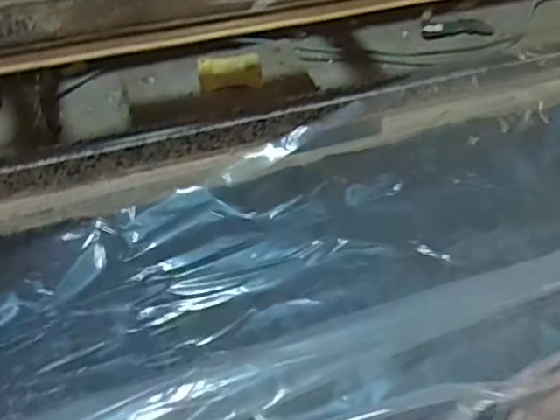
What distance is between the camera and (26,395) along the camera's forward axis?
29.2 cm

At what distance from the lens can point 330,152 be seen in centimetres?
40.9

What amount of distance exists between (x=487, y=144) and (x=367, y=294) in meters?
0.166

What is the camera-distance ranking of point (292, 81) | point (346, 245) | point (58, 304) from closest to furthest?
point (58, 304) → point (346, 245) → point (292, 81)

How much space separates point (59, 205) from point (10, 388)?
13.4 cm

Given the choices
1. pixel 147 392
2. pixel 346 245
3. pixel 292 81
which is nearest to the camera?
pixel 147 392

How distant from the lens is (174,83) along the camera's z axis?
0.424m

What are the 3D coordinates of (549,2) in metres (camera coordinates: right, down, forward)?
(0.269, -0.207, 0.540)

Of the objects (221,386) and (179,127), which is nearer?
(221,386)

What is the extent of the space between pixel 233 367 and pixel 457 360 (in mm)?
129

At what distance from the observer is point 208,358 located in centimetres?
30.9

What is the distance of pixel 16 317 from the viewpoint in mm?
314

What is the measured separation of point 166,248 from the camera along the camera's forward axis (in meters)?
0.345

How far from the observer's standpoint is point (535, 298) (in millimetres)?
335

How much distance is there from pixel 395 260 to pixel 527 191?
0.395 feet

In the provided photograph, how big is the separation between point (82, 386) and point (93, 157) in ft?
0.514

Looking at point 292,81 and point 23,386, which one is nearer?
point 23,386

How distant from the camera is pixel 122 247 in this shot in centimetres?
34.0

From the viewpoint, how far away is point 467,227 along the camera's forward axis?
37.0 cm

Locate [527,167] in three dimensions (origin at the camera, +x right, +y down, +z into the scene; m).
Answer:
(0.183, -0.031, 0.401)

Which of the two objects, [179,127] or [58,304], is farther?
[179,127]

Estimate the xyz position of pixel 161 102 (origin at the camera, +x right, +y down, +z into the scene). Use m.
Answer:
(-0.089, -0.081, 0.408)
